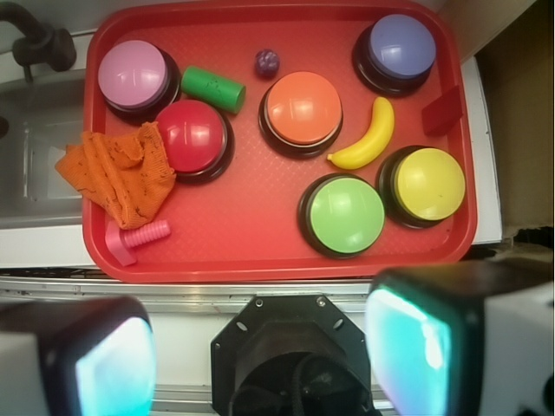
The z-distance from the camera to the pink-lilac button located at x=132, y=74 is 27.6 cm.
The z-distance from the camera to the purple button located at x=402, y=45 is 28.0 cm.
A straight line from the matching purple ball located at x=267, y=61 to the pink-lilac button located at x=132, y=74 would be 13.6 cm long.
A straight line from the purple button located at x=402, y=45 to the red tray located at x=278, y=260 would be 25.5 cm long.
Along the camera's viewing axis, the red tray located at x=278, y=260 is 29.6 cm out.
